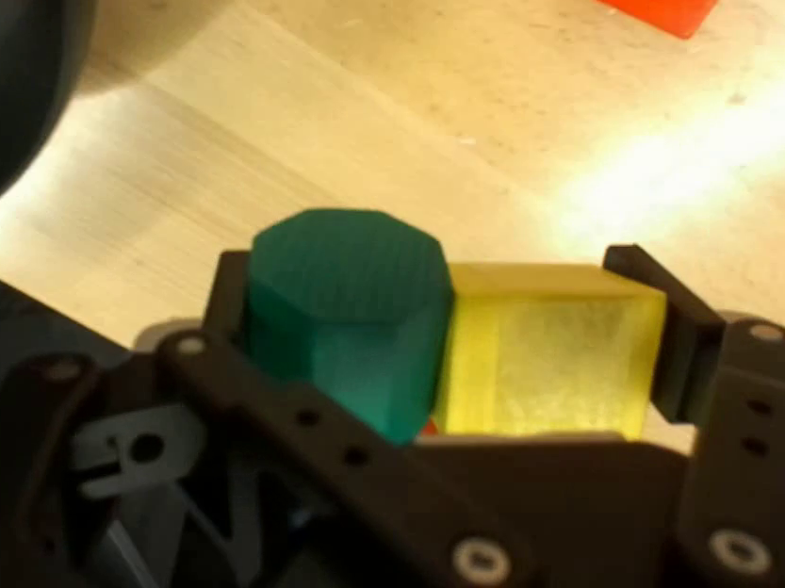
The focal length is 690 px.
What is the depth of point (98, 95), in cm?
27.4
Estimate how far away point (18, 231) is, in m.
0.31
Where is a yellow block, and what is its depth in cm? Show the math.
Location: (554, 330)
Edges: (446, 348), (657, 352)
Size in the image = √((657 - 446)² + (352 - 348)²) = 211 px
True size ≈ 4.3 cm
Distance from the camera = focal length × true size / size in the image = 690 × 4.3 / 211 = 14.1 cm
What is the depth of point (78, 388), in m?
0.10
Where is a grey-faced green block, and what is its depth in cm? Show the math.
Location: (349, 283)
Edges: (247, 304), (444, 337)
Size in the image = √((444 - 247)² + (337 - 304)²) = 200 px
True size ≈ 3.8 cm
Distance from the camera = focal length × true size / size in the image = 690 × 3.8 / 200 = 13.1 cm
